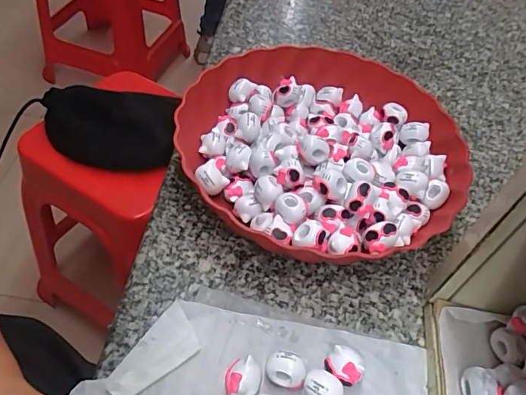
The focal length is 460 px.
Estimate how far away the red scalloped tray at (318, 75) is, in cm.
40.6
